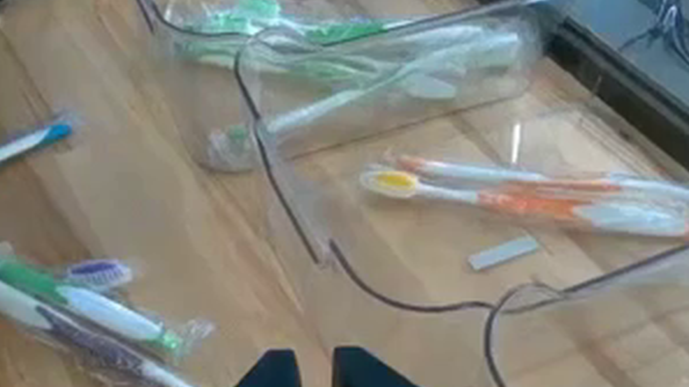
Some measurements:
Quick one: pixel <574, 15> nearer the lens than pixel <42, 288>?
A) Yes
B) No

B

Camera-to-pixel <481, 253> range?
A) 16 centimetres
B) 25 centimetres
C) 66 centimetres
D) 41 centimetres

D

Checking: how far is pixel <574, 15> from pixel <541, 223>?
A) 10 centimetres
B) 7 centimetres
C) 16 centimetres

C

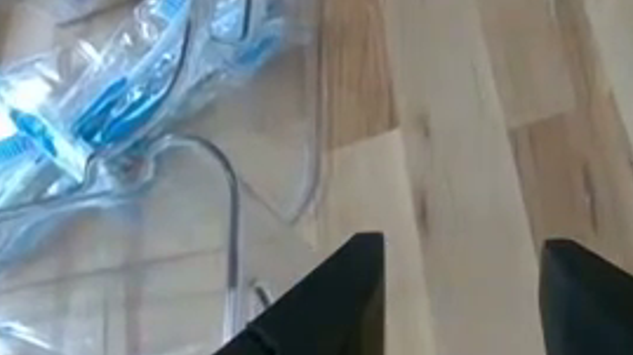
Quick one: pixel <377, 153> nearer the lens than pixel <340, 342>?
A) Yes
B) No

B

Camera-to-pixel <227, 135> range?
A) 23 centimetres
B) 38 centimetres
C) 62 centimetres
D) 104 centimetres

B

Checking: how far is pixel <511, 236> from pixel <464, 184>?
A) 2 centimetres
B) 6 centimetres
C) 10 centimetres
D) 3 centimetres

D

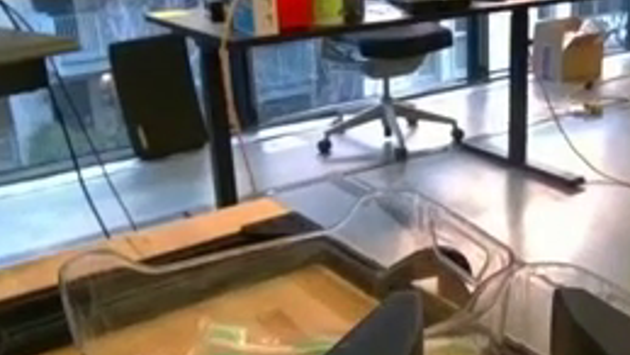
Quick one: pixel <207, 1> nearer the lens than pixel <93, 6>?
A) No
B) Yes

B

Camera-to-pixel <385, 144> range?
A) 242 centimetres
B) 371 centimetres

B

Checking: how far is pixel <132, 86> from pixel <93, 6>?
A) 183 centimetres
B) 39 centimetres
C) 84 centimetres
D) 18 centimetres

B

